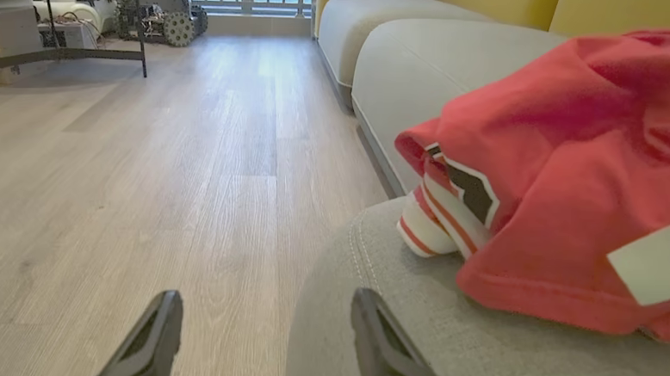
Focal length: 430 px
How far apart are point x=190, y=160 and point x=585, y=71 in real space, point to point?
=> Close to 1.149 meters.
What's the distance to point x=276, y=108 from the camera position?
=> It's roughly 1.705 meters from the lens.
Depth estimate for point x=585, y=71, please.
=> Somewhere near 0.198 meters.
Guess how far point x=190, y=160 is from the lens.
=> Close to 1.220 meters.
